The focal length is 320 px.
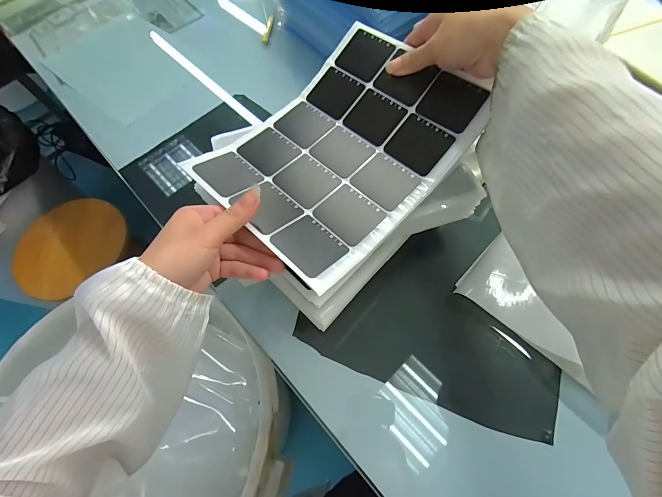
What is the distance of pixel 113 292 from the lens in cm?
22.4

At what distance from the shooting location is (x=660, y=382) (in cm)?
14.4

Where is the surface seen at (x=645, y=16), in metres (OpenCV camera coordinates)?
(0.419, -0.309, 0.431)

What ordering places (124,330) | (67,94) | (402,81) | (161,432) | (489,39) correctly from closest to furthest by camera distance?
(124,330) < (489,39) < (161,432) < (402,81) < (67,94)

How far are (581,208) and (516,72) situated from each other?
0.114 meters

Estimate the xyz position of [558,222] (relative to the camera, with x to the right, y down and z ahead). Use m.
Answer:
(0.155, -0.018, 0.220)

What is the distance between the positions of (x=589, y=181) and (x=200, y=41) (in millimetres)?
741

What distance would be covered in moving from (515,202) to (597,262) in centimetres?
7.7

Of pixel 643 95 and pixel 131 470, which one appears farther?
pixel 131 470

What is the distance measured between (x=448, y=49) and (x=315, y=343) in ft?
1.277

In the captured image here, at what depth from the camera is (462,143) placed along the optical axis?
1.048ft

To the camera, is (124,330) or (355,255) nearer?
(124,330)

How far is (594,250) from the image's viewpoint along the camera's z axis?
0.198 m

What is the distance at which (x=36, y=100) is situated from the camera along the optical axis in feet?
4.105

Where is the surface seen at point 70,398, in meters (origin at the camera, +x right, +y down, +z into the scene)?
(-0.186, 0.107, 0.231)

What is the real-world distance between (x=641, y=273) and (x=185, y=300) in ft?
0.956

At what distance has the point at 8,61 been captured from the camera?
1.074 m

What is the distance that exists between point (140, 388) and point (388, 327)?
43.4cm

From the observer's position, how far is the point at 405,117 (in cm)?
34.1

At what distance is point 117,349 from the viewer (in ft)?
0.733

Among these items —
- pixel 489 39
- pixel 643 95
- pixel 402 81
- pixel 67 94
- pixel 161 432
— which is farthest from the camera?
pixel 67 94

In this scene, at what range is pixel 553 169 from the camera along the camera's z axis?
0.218 metres

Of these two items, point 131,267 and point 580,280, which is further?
point 131,267
